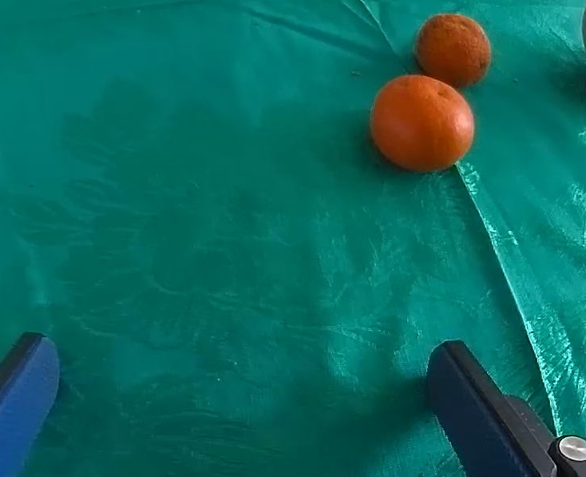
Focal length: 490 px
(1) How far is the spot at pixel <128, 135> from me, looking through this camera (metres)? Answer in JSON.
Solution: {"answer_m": 0.158}
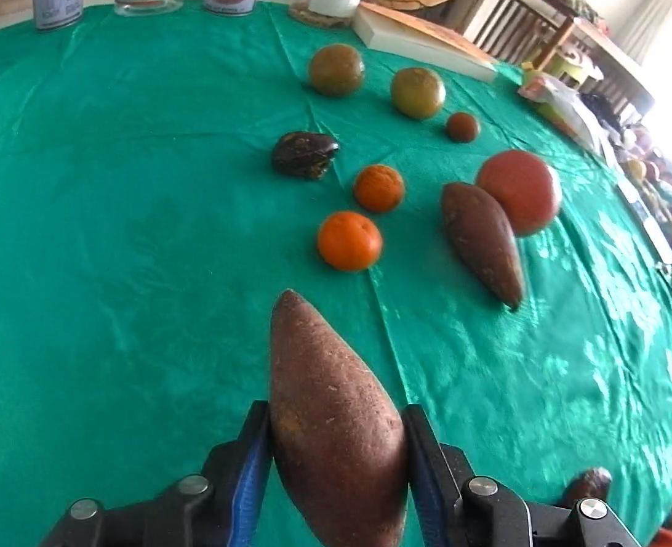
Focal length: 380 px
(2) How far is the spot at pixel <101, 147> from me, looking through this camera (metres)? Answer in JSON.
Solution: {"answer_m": 0.207}
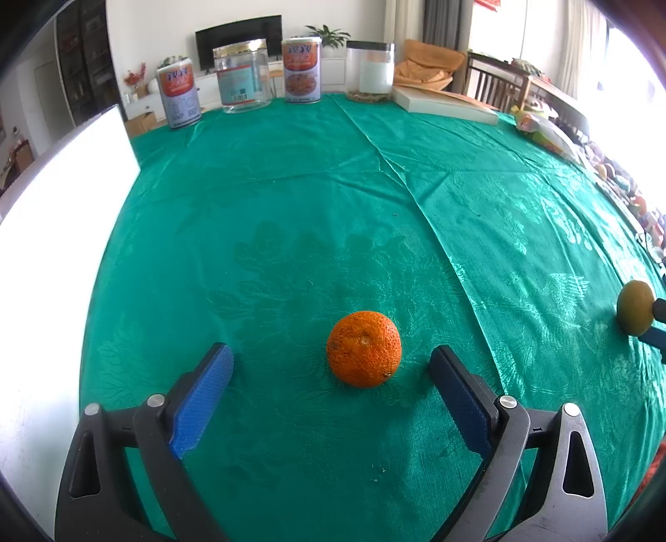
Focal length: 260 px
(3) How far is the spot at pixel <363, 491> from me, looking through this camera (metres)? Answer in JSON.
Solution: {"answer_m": 0.078}
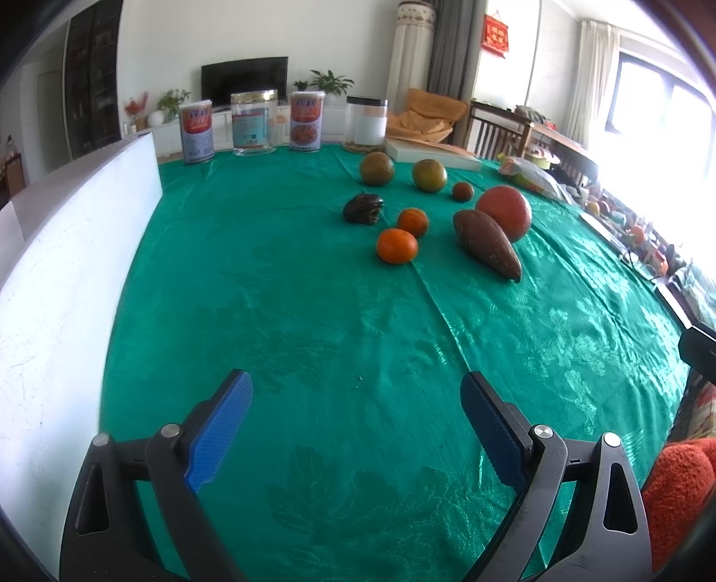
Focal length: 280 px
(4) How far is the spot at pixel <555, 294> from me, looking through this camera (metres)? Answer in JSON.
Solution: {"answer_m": 0.230}
